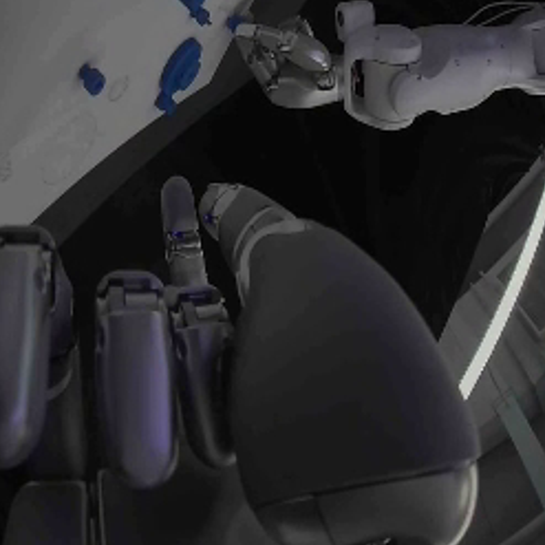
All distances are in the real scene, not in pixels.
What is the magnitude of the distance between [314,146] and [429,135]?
1.558 feet

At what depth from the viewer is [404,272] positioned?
3.269 feet

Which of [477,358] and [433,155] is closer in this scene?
[433,155]

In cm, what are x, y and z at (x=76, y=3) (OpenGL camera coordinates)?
(-9.5, 10.7, -10.2)

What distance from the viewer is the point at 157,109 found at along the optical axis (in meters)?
0.332

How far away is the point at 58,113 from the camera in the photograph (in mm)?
147

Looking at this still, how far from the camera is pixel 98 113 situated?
215mm

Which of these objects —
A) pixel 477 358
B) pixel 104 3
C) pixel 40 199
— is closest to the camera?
pixel 104 3

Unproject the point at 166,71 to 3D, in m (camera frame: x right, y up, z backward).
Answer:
(-0.111, 0.171, -0.275)

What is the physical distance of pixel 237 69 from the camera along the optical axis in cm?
55.6

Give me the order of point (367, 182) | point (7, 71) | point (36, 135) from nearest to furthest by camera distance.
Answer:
1. point (7, 71)
2. point (36, 135)
3. point (367, 182)

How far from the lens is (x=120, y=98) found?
0.234m

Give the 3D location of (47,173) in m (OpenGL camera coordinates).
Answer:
(-0.185, 0.065, -0.196)

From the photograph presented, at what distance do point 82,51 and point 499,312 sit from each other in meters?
1.823

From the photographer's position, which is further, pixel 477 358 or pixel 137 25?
pixel 477 358

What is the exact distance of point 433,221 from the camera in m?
1.017

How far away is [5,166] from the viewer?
141 mm

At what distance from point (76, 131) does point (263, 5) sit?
36.0cm

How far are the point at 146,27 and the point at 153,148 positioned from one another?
285mm

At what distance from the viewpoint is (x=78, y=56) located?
0.430ft

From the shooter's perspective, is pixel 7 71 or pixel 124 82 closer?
pixel 7 71

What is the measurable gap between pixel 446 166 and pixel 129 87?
111.9 cm

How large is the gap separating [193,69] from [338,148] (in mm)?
610
